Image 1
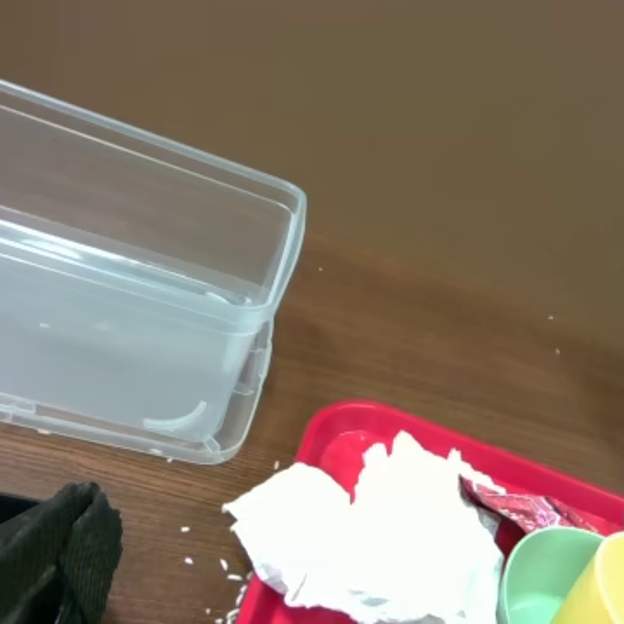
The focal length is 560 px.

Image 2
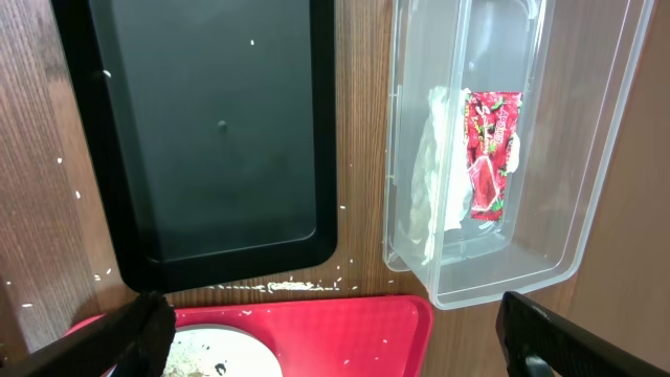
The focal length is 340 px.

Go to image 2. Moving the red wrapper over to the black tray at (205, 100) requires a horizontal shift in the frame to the left.
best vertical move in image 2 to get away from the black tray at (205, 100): down
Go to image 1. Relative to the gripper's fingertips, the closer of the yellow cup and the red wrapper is the yellow cup.
